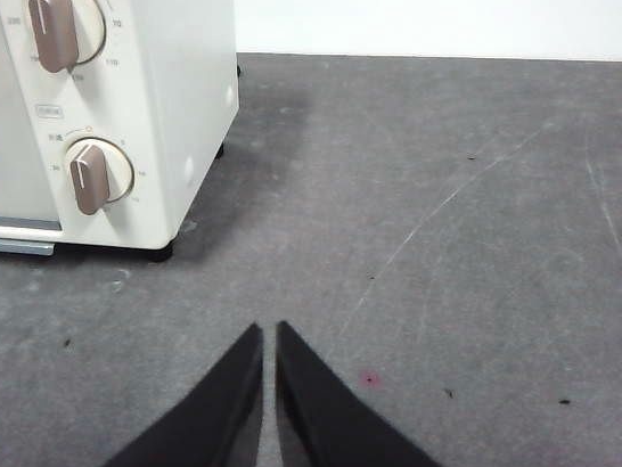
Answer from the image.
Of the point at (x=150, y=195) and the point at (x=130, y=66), the point at (x=130, y=66) is higher.
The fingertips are 11.7 cm off the table.
